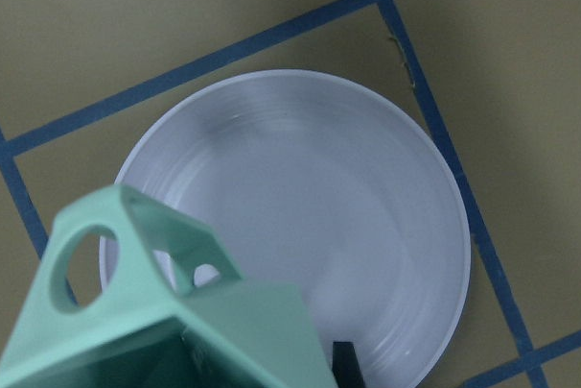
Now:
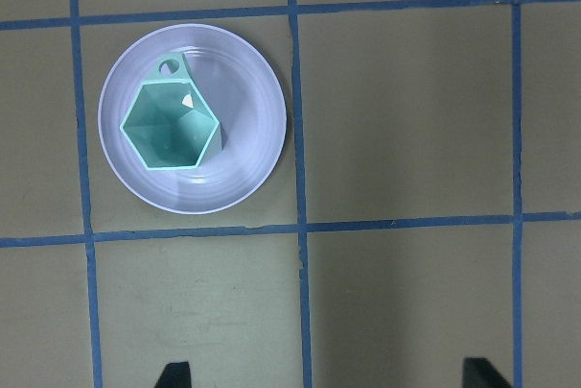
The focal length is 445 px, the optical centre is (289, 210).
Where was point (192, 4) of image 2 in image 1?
[198, 45]
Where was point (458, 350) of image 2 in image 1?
out of view
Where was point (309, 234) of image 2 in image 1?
[546, 366]
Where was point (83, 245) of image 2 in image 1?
out of view
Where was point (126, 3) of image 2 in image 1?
[79, 87]
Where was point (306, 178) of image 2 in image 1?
[507, 272]
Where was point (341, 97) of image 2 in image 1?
[519, 110]
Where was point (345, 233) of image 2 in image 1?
out of view
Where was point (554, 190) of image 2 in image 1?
out of view
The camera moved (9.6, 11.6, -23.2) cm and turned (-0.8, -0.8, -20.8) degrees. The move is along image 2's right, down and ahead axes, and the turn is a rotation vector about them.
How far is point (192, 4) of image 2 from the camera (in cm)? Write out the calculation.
Match in image 1: (198, 45)
Lens distortion: small
Corrected for the turn = (198, 45) rotated by (0.8, 0.8, 20.8) degrees = (270, 18)
Disparity in x = 270 - 192 = 78 px
Pixels from centre = 270 - 289 = -19 px
Depth = (focal length * move right - pixels from centre * move ahead) / disparity = (445 * 9.6 - (-19) * (-23.2)) / 78 = (4272 - 440.8) / 78 = 3831.2 / 78 = 49.1 cm
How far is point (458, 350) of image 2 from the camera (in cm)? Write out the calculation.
Match in image 1: out of view, so can't triangulate
Depth ≈ 51.1 cm
